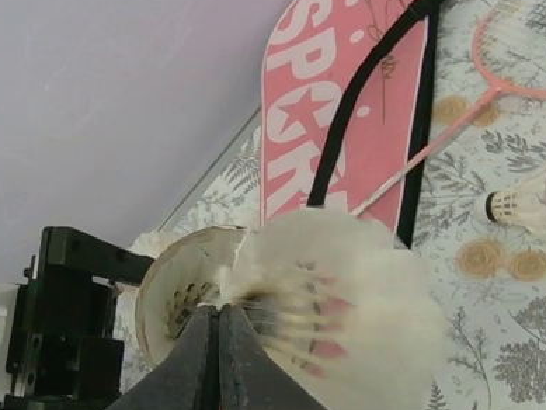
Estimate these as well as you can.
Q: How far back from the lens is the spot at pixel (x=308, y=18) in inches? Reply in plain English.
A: The image puts the spot at pixel (x=308, y=18) at a depth of 33.5in.
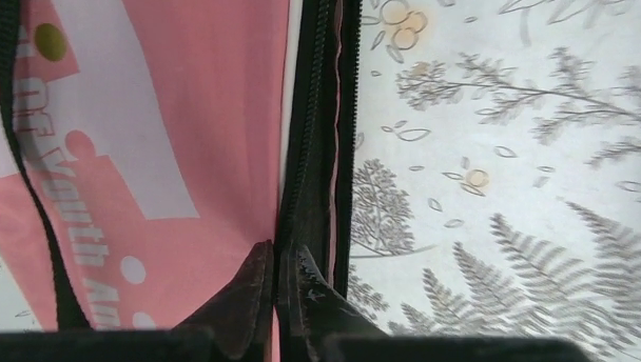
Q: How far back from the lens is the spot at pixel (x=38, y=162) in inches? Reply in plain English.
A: The image puts the spot at pixel (x=38, y=162) at a depth of 6.8in.
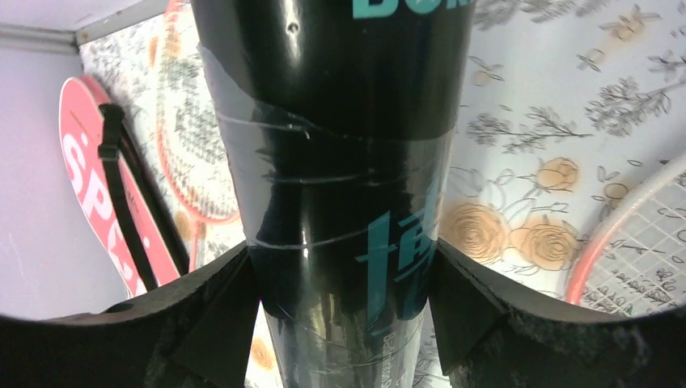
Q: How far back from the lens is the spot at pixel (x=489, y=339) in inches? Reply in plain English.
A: The image puts the spot at pixel (x=489, y=339) at a depth of 3.2in.
